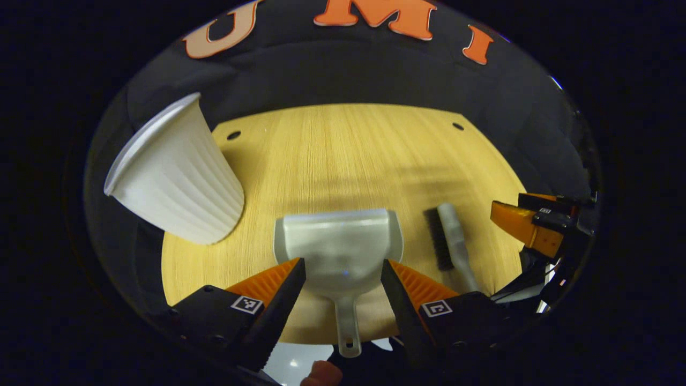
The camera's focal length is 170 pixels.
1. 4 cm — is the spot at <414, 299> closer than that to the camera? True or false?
False.
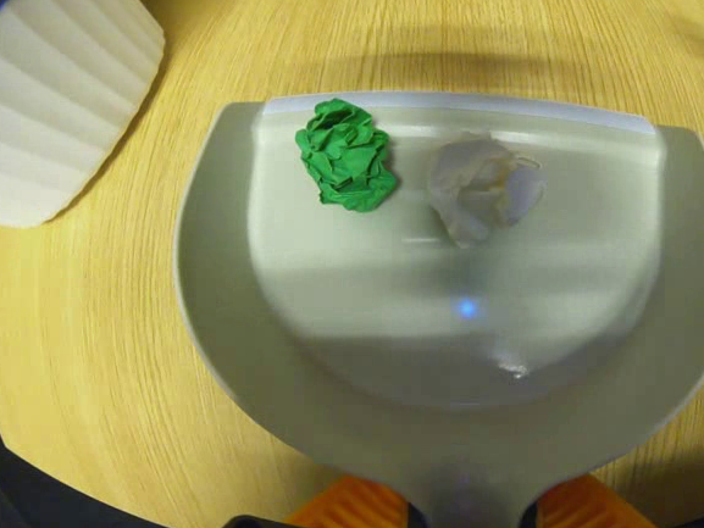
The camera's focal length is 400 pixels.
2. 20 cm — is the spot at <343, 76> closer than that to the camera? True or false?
True.
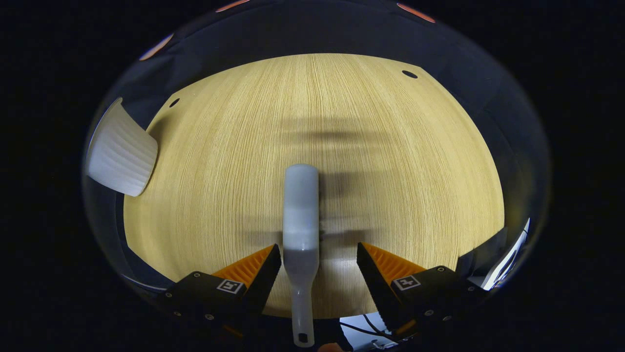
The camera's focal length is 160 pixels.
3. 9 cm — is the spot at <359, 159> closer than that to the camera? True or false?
False.
